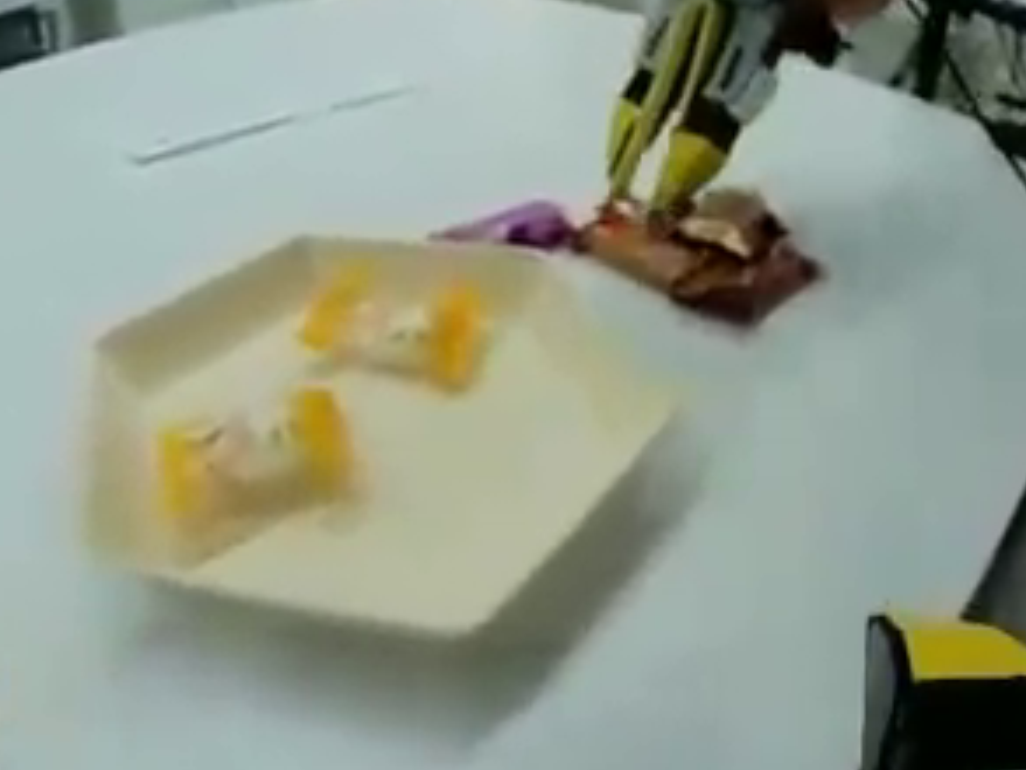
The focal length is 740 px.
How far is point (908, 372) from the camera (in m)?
0.298
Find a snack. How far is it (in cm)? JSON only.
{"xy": [435, 341], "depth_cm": 30.4}
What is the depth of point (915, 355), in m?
0.309
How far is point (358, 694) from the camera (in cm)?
19.3
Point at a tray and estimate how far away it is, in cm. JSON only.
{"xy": [488, 477], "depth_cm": 25.8}
